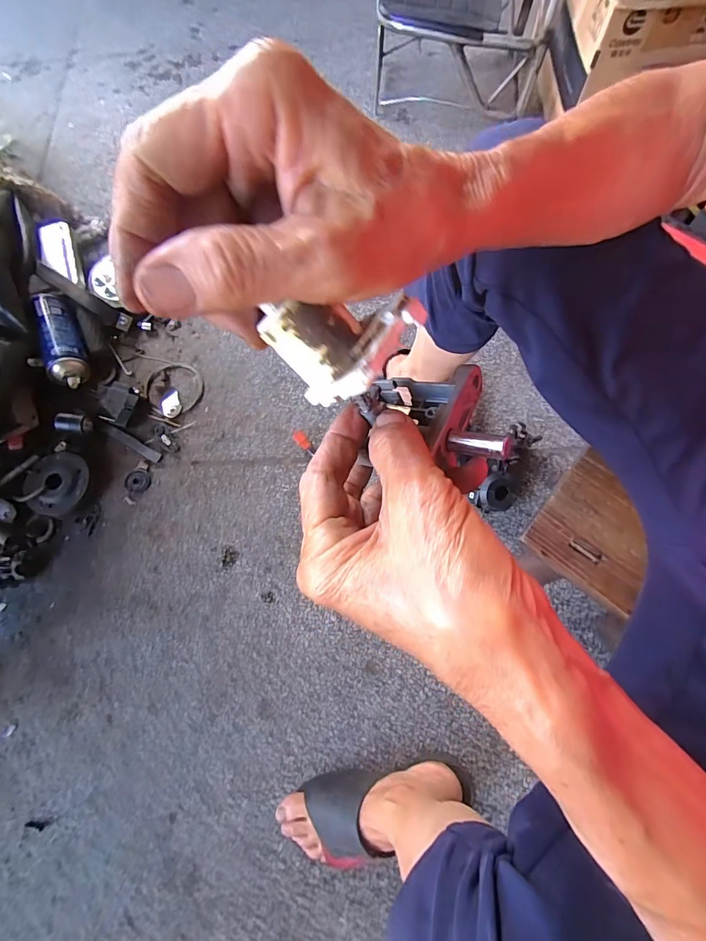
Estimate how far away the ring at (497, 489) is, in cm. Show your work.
Edge pixels: (497, 472), (497, 511)
True span ≈ 5.9 cm
Span in the image = 511 - 472 = 39 px
Focal length ≈ 420 px
Depth = focal length * true span / span in the image = 420 * 5.9 / 39 = 63.5 cm
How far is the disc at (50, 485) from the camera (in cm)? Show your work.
Edge pixels: (73, 452), (39, 515)
True span ≈ 11.4 cm
Span in the image = sqrt((73 - 39)^2 + (515 - 452)^2) = 72 px
Depth = focal length * true span / span in the image = 420 * 11.4 / 72 = 66.5 cm
